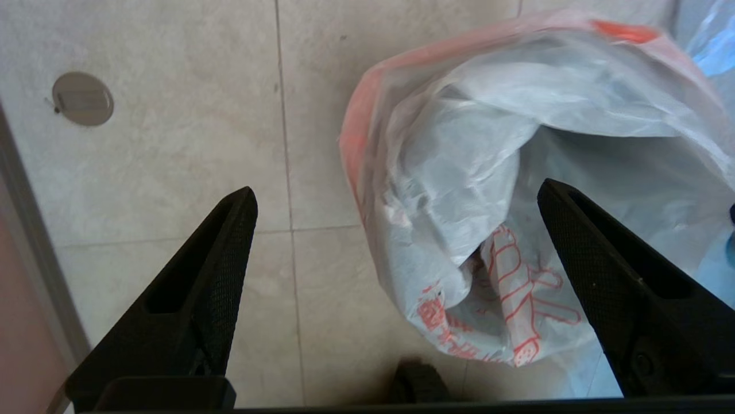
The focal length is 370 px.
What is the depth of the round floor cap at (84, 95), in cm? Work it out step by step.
Physical size ≈ 6.1 cm
Endpoints: (71, 121), (94, 76)
Apparent size = sqrt((94 - 71)^2 + (121 - 76)^2) = 51 px
Depth = focal length * physical size / apparent size = 370 * 6.1 / 51 = 44.3 cm
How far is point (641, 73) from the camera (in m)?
0.20
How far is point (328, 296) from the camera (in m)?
0.58
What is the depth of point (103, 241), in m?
0.49
